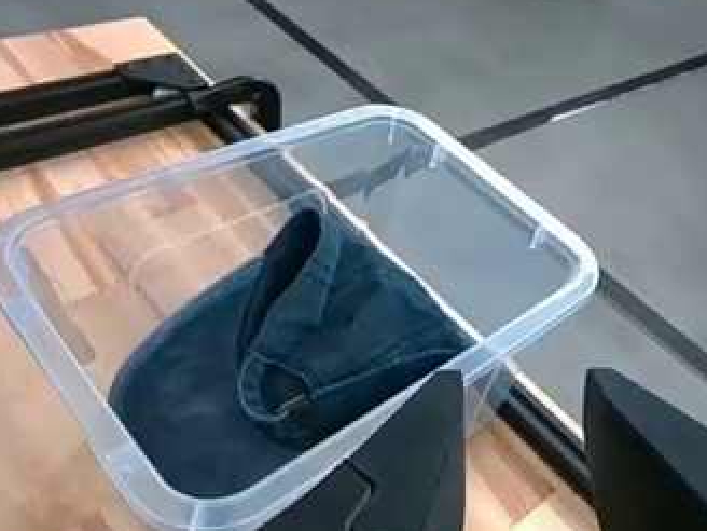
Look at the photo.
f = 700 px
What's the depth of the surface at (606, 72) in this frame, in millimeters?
~2755 mm
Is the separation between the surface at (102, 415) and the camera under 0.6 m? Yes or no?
yes
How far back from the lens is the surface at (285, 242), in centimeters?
~43.4 cm
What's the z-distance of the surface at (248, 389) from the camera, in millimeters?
~419 mm
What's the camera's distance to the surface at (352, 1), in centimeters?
~288.8 cm
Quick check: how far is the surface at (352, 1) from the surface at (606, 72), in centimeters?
~106.5 cm
